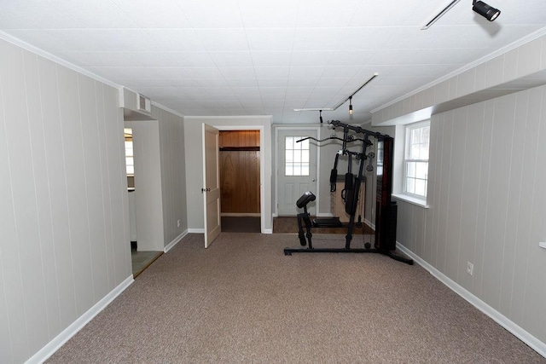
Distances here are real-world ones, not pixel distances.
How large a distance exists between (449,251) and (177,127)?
433cm

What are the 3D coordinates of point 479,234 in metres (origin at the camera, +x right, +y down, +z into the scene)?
(2.00, 0.51, 2.56)

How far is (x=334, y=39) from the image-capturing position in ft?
5.81

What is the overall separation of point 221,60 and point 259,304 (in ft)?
7.38

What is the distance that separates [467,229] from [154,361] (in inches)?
120

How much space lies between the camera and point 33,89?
1853mm

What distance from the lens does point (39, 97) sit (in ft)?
6.23

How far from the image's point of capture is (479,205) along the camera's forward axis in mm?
2570

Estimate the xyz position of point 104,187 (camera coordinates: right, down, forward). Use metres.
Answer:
(-1.66, 0.05, 2.61)

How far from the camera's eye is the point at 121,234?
2.90m

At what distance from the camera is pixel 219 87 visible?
2922 mm

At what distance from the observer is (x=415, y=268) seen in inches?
134

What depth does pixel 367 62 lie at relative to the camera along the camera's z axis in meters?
2.19

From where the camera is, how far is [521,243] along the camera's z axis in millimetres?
2127

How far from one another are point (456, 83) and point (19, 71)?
3420 mm

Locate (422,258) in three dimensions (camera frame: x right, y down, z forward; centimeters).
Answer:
(198, 101, 350)

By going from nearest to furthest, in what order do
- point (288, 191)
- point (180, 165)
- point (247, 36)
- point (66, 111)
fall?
1. point (247, 36)
2. point (66, 111)
3. point (180, 165)
4. point (288, 191)

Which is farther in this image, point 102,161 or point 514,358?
point 102,161

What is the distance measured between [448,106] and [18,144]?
373cm

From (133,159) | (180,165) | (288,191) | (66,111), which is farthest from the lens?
(288,191)

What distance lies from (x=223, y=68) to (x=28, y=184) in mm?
1682

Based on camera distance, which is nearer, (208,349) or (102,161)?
(208,349)
